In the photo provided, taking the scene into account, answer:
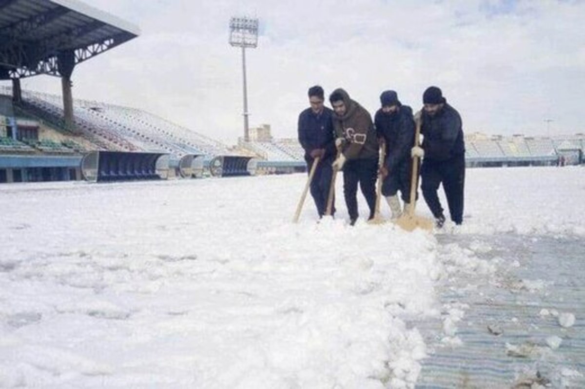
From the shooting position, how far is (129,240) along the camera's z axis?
5070mm

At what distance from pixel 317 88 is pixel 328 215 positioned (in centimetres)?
148

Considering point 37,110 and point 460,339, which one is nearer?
point 460,339

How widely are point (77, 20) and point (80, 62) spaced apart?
15.3 ft

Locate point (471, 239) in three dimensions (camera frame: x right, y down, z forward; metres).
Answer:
(1.62, 0.41, 4.63)

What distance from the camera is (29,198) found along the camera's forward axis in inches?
462

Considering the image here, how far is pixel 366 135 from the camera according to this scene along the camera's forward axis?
575cm

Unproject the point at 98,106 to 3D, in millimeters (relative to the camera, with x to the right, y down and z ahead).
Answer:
(-17620, -7957, 46469)

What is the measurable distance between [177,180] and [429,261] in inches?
868

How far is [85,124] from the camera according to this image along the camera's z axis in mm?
36406

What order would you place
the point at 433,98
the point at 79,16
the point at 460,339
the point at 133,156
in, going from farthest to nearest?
1. the point at 79,16
2. the point at 133,156
3. the point at 433,98
4. the point at 460,339

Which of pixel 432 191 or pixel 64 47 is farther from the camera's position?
pixel 64 47

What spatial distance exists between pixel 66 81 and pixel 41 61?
2.25 m

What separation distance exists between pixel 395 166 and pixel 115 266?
10.8 ft

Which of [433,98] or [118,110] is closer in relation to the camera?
[433,98]

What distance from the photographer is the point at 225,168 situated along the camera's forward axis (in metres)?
30.8

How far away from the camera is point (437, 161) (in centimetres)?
566

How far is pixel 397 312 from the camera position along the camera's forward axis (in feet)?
8.16

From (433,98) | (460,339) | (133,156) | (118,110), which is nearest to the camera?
(460,339)

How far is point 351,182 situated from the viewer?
19.4ft

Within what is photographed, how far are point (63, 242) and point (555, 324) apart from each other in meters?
4.35

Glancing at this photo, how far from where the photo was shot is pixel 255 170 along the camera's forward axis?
3472 centimetres

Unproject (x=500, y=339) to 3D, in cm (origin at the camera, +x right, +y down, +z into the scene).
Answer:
(87, 60, 213)
